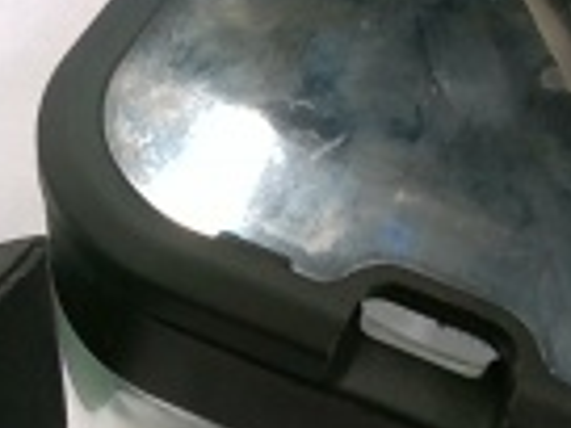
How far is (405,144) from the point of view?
0.091 metres

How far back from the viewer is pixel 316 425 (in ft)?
0.245

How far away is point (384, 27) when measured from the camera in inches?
4.06

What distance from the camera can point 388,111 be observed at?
0.093m

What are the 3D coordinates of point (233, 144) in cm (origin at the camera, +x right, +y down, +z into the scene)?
(-0.5, -0.7, 8.9)

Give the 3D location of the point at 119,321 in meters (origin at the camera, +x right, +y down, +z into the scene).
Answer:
(-0.014, 0.009, 0.077)

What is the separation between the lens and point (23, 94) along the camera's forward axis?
19.3 cm

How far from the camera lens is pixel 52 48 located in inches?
7.96

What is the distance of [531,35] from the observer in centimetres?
10.6

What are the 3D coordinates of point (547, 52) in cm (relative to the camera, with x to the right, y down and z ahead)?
(3.0, -1.8, 10.4)

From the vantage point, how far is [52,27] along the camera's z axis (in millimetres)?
206

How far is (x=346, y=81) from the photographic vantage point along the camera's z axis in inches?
3.81
